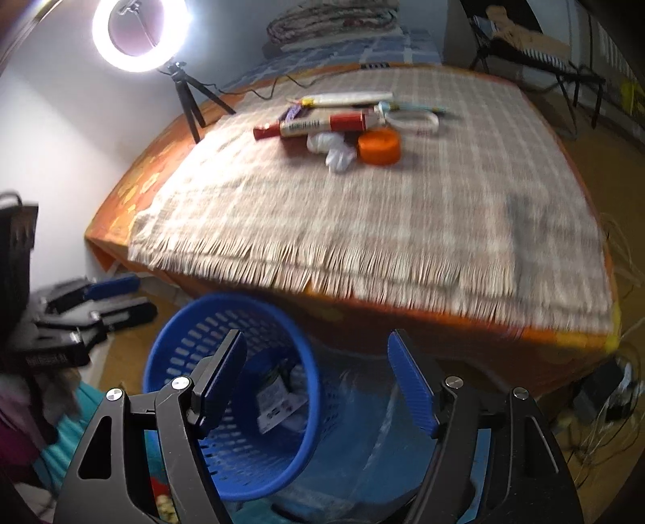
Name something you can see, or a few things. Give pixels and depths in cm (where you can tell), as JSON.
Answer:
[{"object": "basket", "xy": [189, 334], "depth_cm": 31.7}, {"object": "tripod", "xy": [181, 79], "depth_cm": 36.1}, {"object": "orange roll", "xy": [379, 146], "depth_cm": 23.0}, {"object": "power strip", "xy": [605, 395]}, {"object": "crumpled white tissue", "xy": [334, 151], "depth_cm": 25.0}, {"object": "red tube", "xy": [322, 122], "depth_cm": 24.2}]

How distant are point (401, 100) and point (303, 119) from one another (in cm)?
19.5

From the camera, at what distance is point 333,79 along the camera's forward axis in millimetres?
432

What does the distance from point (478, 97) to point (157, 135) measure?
1066mm

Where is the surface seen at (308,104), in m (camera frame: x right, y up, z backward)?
(-0.014, 0.276, -0.355)

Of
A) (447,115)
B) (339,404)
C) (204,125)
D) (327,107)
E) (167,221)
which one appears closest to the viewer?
(447,115)

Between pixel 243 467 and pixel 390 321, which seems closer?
pixel 390 321

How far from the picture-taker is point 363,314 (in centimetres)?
19.8

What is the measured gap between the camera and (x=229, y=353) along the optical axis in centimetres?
9.2

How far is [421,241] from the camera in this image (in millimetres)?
194

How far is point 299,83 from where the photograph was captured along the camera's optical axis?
46.5 cm

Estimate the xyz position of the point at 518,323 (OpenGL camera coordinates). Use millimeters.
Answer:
(154, -43, -141)

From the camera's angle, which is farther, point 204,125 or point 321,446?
point 204,125

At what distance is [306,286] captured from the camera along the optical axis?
20.6 centimetres

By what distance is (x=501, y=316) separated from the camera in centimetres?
14.7

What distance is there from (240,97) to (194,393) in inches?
28.37

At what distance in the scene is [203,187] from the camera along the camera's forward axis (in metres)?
0.326

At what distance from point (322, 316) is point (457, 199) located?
172mm
